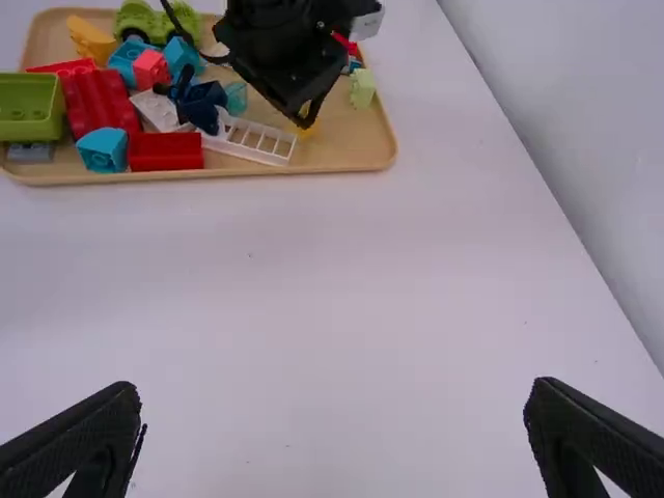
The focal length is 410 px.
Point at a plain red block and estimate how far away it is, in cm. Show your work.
Pixel: (153, 150)
Edges: (129, 152), (201, 152)
Apparent size = 201 - 129 = 72 px
True size ~ 6.3 cm
Distance from the camera = focal length * true size / apparent size = 410 * 6.3 / 72 = 35.9 cm
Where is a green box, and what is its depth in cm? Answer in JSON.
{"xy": [31, 98], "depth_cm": 36.4}
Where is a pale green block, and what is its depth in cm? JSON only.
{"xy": [363, 88], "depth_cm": 46.1}
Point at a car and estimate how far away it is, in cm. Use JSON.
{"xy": [137, 20], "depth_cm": 45.4}
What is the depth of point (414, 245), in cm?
39.3
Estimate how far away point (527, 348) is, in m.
0.356
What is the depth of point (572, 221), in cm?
47.2
